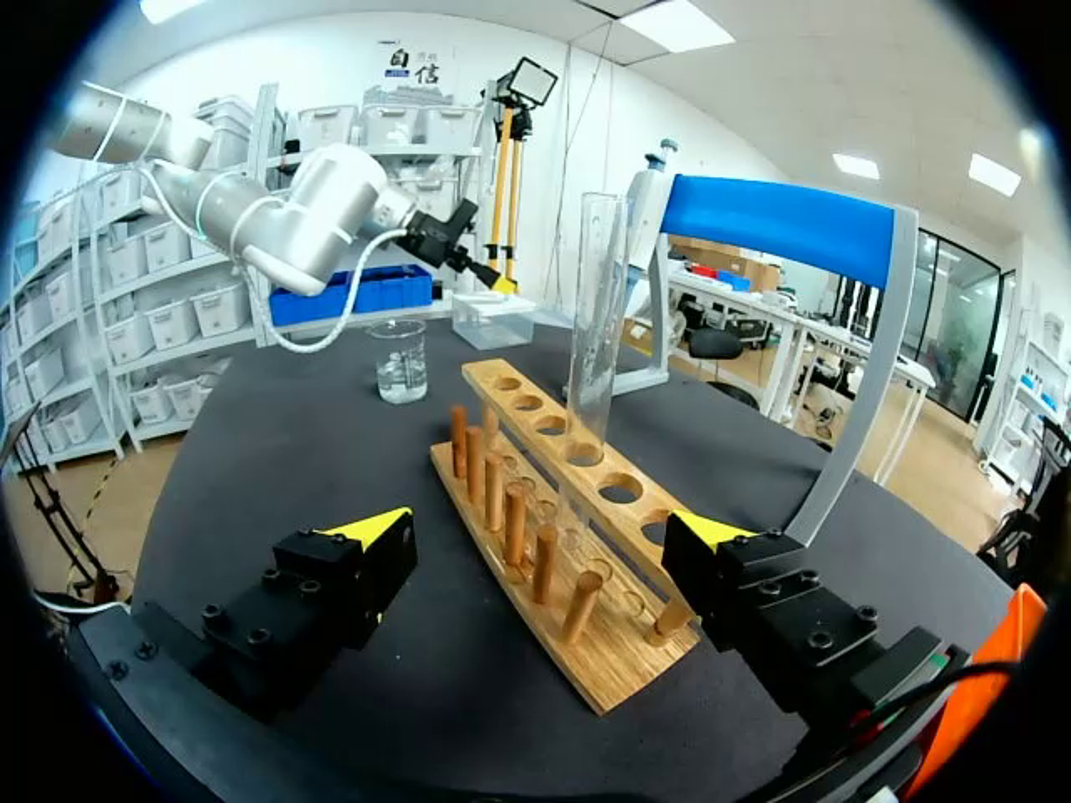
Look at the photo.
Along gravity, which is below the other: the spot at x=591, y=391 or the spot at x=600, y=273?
spot at x=591, y=391

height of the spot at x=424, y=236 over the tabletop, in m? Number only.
0.177

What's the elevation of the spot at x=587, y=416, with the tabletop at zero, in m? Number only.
0.109

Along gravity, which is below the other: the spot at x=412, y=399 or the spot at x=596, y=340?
spot at x=412, y=399

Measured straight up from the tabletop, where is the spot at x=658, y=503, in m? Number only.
0.085

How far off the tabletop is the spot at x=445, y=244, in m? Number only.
0.164

